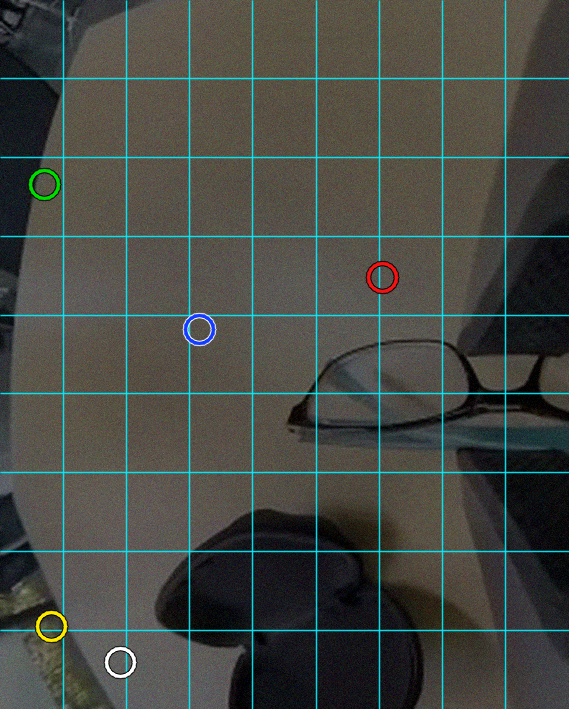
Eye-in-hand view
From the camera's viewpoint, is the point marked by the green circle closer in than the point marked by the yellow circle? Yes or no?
yes
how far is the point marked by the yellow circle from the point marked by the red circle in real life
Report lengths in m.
2.579 m
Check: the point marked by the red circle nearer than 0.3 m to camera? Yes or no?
yes
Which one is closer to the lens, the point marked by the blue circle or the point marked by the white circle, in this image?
the point marked by the blue circle
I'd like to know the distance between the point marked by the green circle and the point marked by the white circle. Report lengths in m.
0.714 m
